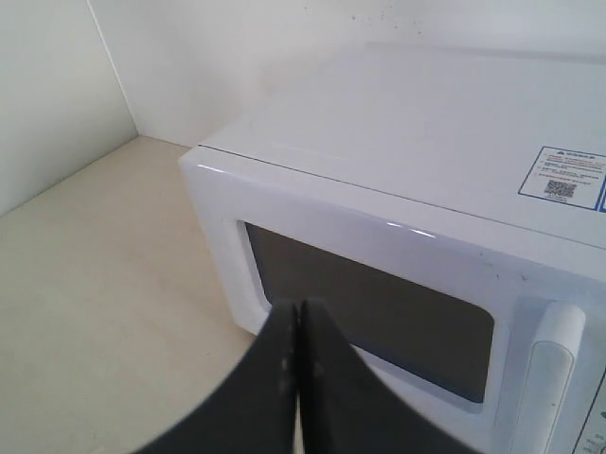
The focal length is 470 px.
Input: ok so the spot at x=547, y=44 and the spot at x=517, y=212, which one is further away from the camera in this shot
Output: The spot at x=547, y=44.
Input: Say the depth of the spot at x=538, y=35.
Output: Around 50.6 centimeters.
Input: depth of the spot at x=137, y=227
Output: Around 78.2 centimeters.
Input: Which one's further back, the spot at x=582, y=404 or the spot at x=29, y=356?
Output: The spot at x=29, y=356.
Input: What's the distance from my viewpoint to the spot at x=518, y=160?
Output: Around 34.5 centimeters.
